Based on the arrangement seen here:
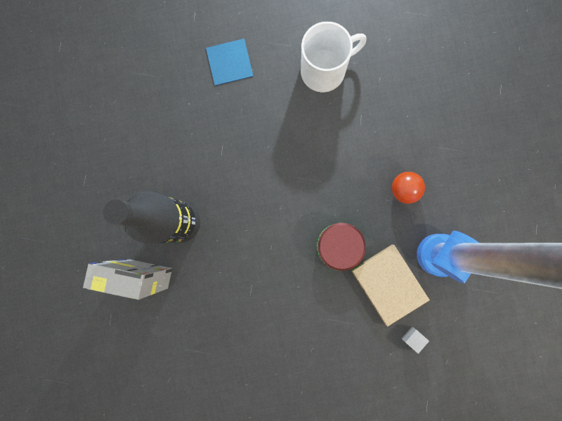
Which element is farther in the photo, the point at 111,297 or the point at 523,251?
the point at 111,297

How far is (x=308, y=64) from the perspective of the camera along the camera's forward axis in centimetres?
73.8

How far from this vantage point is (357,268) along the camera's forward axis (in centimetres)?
79.2

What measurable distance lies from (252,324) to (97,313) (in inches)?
11.39

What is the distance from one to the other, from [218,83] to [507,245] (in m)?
0.577

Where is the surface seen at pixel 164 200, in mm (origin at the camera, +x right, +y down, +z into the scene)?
(-168, -15, 638)

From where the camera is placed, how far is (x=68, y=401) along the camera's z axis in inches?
31.98

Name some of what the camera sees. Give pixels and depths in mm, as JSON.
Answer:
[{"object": "mug", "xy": [327, 54], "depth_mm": 837}, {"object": "ball", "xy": [408, 187], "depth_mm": 764}, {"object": "box", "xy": [127, 278], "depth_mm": 666}, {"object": "can", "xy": [341, 246], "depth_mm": 782}]

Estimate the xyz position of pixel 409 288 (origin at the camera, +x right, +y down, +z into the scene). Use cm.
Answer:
(22.8, 13.9, 78.7)

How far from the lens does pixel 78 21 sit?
86.0cm

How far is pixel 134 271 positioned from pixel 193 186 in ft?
0.698

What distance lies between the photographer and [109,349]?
81.6 centimetres

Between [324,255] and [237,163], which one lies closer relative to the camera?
[324,255]

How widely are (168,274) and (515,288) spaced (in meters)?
0.630

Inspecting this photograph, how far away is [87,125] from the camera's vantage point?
2.776 feet

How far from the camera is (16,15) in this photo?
865 mm

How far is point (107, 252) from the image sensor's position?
0.829 m

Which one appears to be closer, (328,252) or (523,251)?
(523,251)
